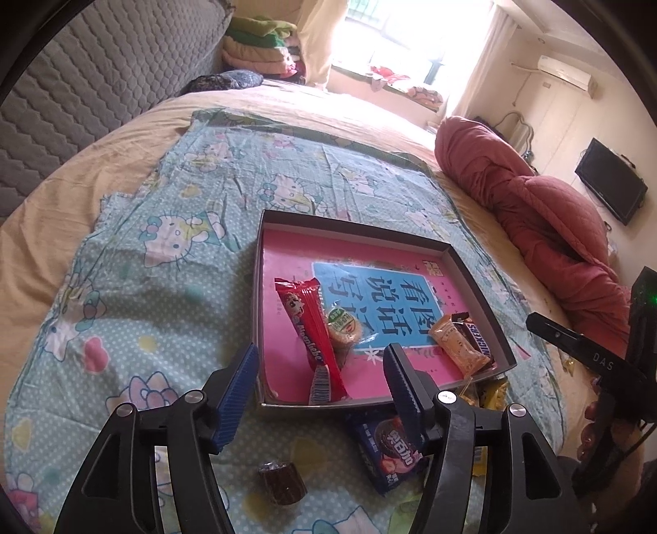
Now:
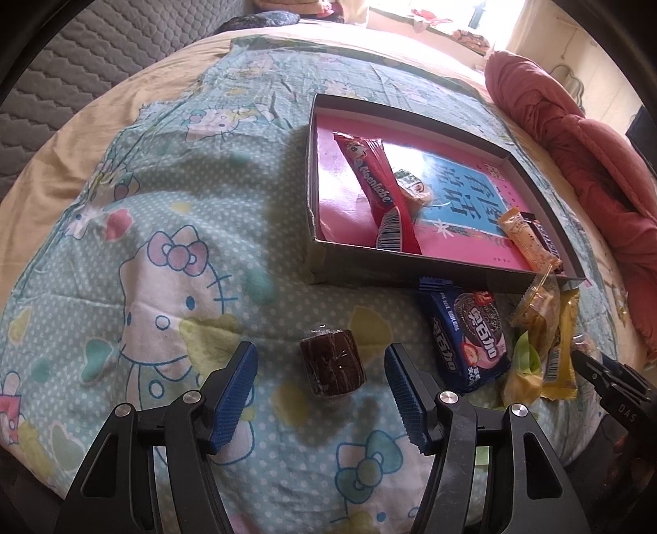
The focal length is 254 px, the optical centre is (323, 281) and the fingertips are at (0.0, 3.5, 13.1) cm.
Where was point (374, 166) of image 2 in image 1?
[309, 324]
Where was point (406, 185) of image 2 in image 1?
[338, 328]
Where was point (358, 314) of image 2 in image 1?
[298, 443]
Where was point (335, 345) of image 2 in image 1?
[282, 476]
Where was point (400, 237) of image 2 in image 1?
[329, 389]
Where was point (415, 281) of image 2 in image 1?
[342, 418]
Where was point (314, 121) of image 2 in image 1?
[261, 243]
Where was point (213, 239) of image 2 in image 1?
[181, 388]
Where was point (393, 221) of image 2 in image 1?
[324, 376]
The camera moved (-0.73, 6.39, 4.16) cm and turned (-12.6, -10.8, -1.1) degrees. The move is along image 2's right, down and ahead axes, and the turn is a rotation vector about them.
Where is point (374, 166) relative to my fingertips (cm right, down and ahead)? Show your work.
Same point in image 1: (309, 324)
Lens distortion: too large to triangulate
Estimated depth ≈ 14.8 cm
Right of the camera ≈ 3.2 cm
Down from the camera ≈ -7.4 cm
From the fingertips = (right, down, depth) - fingertips = (3.2, -7.4, 14.8) - (0.0, 3.5, 13.1) = (3.2, -10.9, 1.7) cm
Between the fingers? no
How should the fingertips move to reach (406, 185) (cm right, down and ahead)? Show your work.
Same point in image 1: (338, 328)
Lens distortion: too large to triangulate
Estimated depth ≈ 17.0 cm
Right of the camera ≈ 6.1 cm
Down from the camera ≈ -7.1 cm
From the fingertips = (right, down, depth) - fingertips = (6.1, -7.1, 17.0) - (0.0, 3.5, 13.1) = (6.1, -10.6, 3.9) cm
Between the fingers? no
